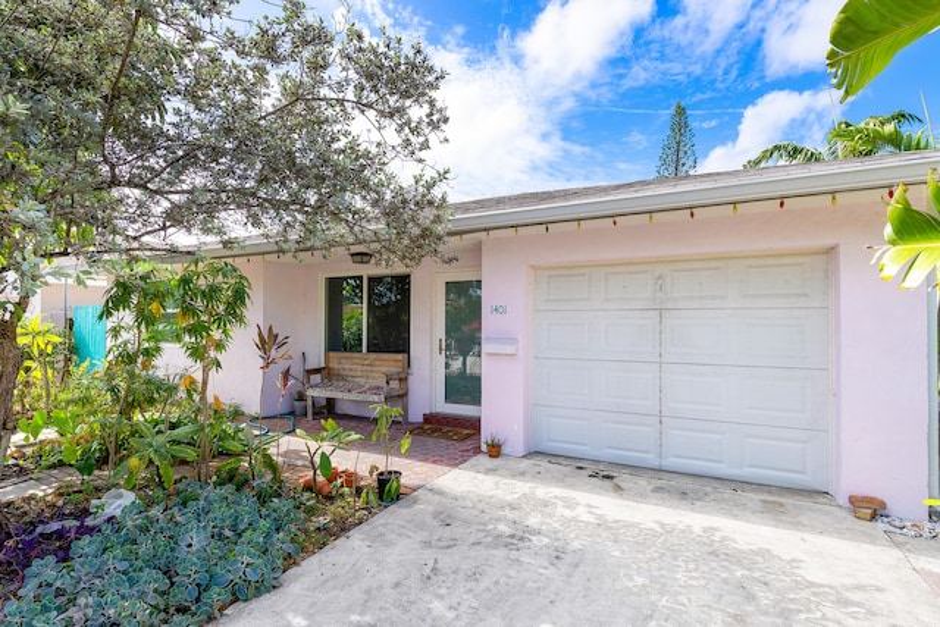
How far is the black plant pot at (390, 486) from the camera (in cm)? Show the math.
Endpoints: (389, 470), (389, 502)
Real size ≈ 30.3 cm
Size in pixels = 502 − 470 = 32 px
Focal length ≈ 450 px
Distance = focal length × real size ÷ size in pixels = 450 × 30.3 ÷ 32 = 426.1 cm
